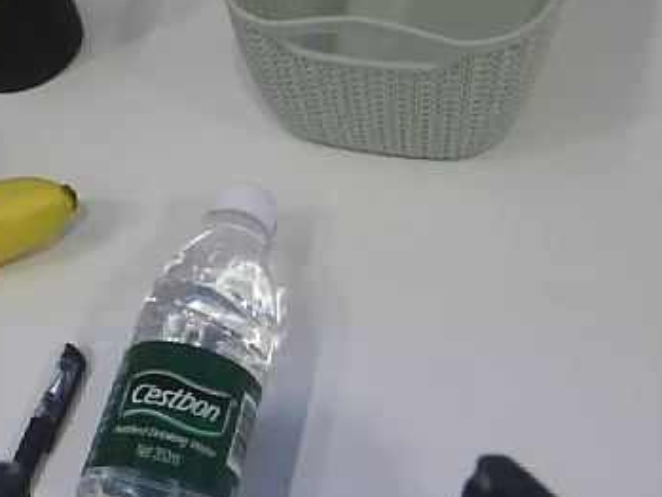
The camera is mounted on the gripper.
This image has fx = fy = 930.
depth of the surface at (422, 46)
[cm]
39cm.
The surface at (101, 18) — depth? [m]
0.56m.
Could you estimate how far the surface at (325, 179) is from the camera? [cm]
47cm.
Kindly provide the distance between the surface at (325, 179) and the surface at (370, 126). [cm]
4cm.
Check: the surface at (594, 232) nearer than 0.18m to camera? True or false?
False.
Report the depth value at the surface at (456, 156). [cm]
46cm.
